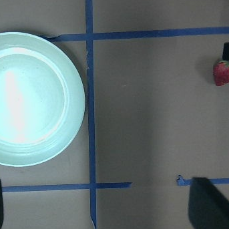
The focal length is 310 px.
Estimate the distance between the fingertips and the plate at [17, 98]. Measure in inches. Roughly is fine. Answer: 13
